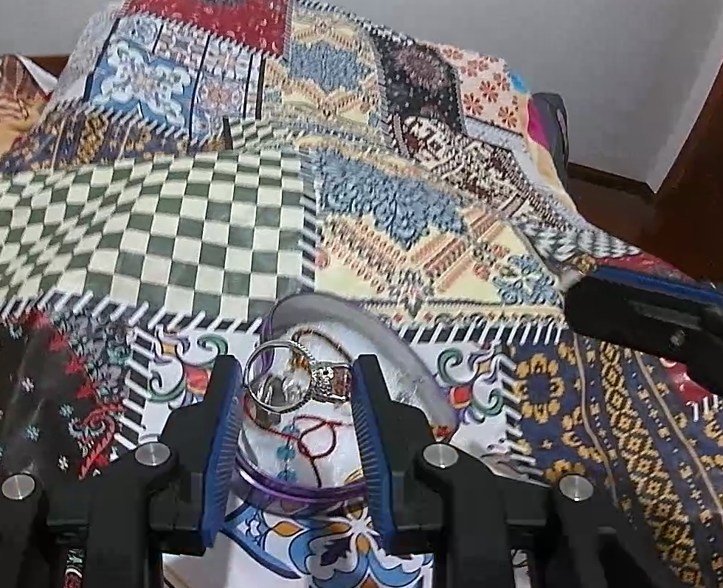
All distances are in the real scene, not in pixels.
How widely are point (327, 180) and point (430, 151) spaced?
0.327m

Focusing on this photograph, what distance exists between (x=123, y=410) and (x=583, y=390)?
0.885 ft

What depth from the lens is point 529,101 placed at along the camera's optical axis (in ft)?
2.466

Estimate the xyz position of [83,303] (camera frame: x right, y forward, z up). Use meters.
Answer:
(-0.137, 0.195, -0.007)

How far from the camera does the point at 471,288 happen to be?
271mm

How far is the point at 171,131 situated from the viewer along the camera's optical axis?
42.3cm

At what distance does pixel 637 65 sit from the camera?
146.8 cm

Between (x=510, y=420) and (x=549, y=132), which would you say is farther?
(x=549, y=132)

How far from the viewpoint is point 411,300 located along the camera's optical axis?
0.258m

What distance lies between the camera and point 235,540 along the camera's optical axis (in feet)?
0.506

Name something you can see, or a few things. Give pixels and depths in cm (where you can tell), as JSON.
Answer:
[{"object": "silver ring", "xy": [294, 382]}, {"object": "patchwork bedspread", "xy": [150, 238], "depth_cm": 22.5}]

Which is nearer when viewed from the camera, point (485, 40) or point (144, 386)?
point (144, 386)

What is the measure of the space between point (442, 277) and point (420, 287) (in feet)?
0.056

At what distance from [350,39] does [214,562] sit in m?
0.702

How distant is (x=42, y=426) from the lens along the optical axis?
16.5 cm

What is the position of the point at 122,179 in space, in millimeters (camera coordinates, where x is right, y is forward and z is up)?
(-157, 263, 75)

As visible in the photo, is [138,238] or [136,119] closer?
[138,238]

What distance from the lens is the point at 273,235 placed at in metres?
0.257
